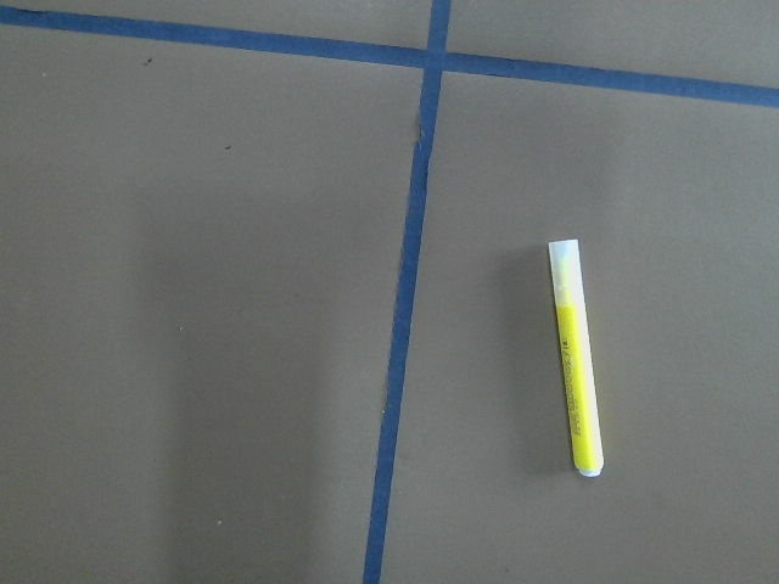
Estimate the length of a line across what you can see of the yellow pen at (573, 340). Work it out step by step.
Real size ~ 13.4 cm
Opposite edges: (562, 241), (590, 476)
Size in pixels = sqrt((590 - 562)**2 + (476 - 241)**2) = 237 px
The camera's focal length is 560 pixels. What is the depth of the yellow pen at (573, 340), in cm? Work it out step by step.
Depth = focal length * real size / size in pixels = 560 * 13.4 / 237 = 31.7 cm
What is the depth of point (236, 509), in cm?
33.1
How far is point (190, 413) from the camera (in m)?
0.328
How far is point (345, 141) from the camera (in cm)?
31.6
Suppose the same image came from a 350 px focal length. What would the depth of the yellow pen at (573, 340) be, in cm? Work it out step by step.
Depth = focal length * real size / size in pixels = 350 * 13.4 / 237 = 19.8 cm
